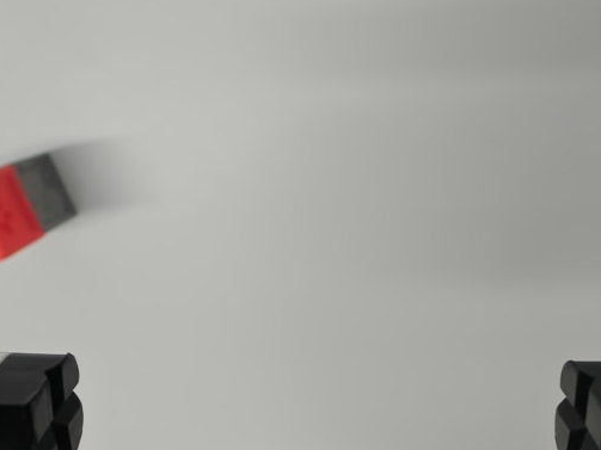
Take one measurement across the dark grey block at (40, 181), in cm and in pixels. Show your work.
Actual size ≈ 5.0 cm
Opposite edges: (30, 159), (61, 222)
Size in pixels = √((61 - 30)² + (222 - 159)²) = 70 px
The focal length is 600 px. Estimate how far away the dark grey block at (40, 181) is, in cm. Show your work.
Depth = focal length · actual size / size in pixels = 600 · 5.0 / 70 = 42.9 cm
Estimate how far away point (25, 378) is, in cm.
9.6
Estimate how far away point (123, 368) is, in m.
0.508
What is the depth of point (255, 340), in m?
0.499
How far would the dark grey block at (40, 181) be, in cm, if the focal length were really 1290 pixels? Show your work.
Depth = focal length · actual size / size in pixels = 1290 · 5.0 / 70 = 92.1 cm
